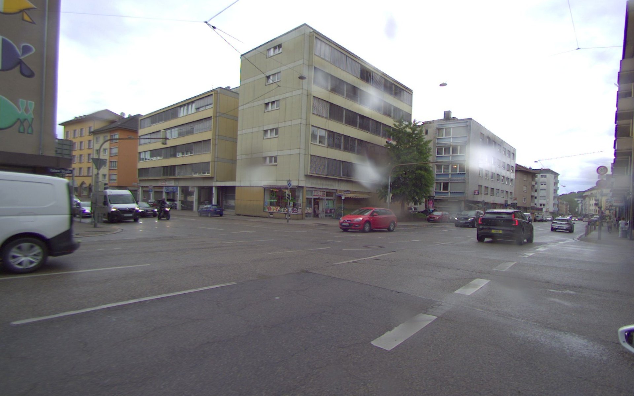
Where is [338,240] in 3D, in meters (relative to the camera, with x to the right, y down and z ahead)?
(0.73, 1.49, 12.46)

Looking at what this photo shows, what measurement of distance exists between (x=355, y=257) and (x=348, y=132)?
31.7 meters

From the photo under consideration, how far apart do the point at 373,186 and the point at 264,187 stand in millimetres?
15249

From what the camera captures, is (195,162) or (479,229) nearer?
(479,229)

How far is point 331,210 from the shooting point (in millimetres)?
38191

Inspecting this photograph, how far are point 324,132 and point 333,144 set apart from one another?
9.24 feet

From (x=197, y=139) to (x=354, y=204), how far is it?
24251 millimetres

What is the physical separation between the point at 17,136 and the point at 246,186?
76.7ft

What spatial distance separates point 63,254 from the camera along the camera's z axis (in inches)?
245

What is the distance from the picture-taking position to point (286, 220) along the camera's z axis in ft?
97.9

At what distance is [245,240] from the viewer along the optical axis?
1178cm

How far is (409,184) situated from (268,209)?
54.3 ft

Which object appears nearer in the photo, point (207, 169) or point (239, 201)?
point (239, 201)

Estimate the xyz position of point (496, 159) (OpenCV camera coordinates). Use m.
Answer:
(35.08, -7.73, 64.43)

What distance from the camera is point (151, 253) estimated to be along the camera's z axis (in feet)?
26.7

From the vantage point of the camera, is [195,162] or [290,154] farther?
[195,162]

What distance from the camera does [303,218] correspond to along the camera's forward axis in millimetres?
32258

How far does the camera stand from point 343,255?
8.61 meters

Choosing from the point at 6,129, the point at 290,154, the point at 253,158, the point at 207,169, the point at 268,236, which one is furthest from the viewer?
the point at 207,169

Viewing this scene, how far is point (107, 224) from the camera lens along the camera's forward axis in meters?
6.79

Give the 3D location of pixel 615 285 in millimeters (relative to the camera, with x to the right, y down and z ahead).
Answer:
(5603, 1547, 6151)

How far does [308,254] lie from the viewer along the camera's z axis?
8.83m

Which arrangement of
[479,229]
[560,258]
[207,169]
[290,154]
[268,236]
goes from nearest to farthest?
[560,258] < [268,236] < [479,229] < [290,154] < [207,169]
